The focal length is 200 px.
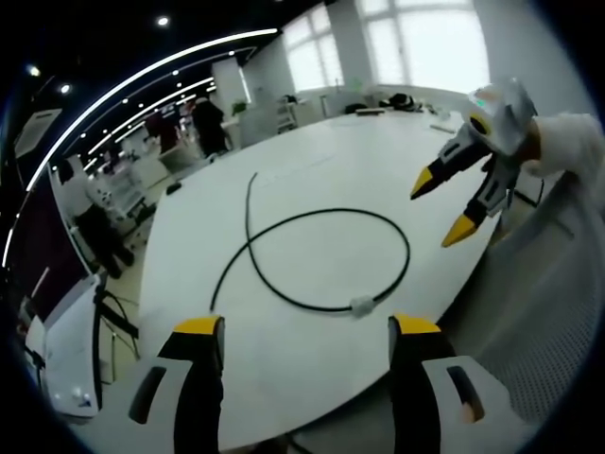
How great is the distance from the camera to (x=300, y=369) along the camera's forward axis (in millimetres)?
211

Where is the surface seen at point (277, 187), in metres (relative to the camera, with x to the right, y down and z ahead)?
(-0.085, -0.119, 0.592)

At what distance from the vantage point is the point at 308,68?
2912 mm

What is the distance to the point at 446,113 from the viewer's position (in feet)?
3.33

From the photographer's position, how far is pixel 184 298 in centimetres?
33.3

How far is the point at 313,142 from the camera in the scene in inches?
34.71

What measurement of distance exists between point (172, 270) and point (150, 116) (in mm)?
3168

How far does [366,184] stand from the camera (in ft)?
1.65

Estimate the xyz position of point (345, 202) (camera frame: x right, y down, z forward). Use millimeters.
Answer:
(93, -57, 461)

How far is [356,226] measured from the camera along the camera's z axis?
0.39m

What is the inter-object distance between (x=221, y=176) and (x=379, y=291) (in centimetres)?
79.0

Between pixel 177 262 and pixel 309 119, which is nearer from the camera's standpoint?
pixel 177 262

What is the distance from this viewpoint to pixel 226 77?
12.568 ft

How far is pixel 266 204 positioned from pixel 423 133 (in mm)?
819

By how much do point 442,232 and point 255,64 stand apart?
20.088 feet

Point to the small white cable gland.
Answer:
(361,305)

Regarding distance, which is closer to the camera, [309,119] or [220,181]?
[220,181]
